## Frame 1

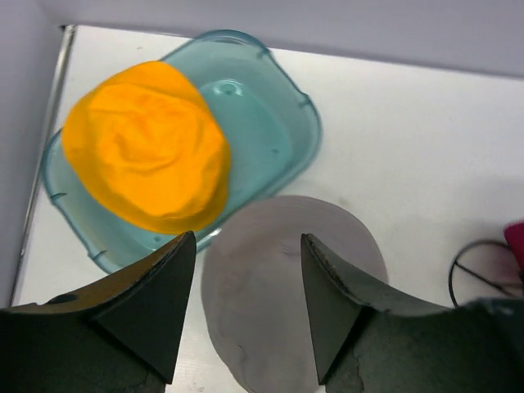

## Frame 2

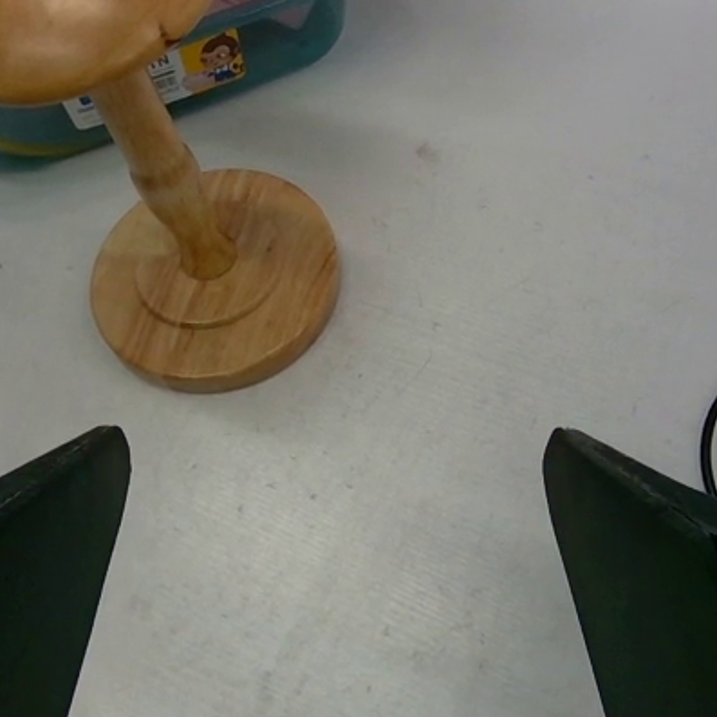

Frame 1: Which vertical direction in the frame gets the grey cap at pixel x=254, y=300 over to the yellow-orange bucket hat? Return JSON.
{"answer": "up"}

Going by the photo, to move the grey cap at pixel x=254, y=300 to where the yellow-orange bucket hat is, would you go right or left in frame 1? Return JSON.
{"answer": "left"}

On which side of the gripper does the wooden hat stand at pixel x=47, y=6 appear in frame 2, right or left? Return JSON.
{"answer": "left"}

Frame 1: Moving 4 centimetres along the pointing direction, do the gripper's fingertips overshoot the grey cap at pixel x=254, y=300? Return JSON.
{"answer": true}

